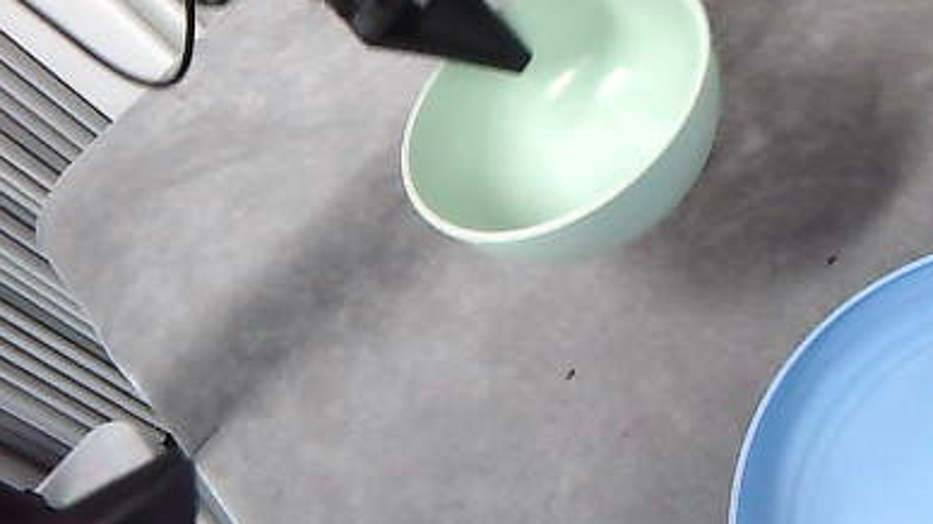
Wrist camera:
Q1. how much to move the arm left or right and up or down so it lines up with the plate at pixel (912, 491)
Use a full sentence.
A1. In the plane at right angles to the fingers, the tool must move to align with the plate at pixel (912, 491) by 10.7 centimeters right and 14.5 centimeters down.

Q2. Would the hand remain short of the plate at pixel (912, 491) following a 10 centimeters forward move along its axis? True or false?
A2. true

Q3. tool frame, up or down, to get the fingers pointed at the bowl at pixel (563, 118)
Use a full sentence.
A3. In the gripper's own frame, pointing straight at the bowl at pixel (563, 118) requires the gripper to move down.

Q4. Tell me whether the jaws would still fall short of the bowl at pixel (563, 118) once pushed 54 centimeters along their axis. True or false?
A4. false

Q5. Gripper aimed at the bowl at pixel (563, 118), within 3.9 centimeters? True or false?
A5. false

